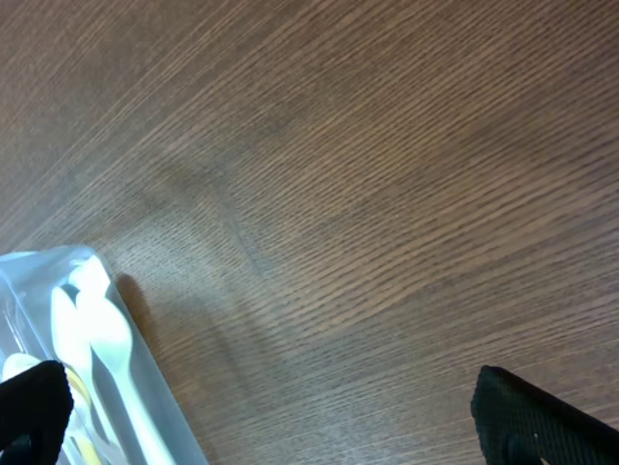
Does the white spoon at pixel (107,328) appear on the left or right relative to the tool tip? Confirmed: left.
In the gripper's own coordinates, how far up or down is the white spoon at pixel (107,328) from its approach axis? Go 0.092 m down.
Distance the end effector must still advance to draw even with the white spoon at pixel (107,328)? 0.138 m or so.
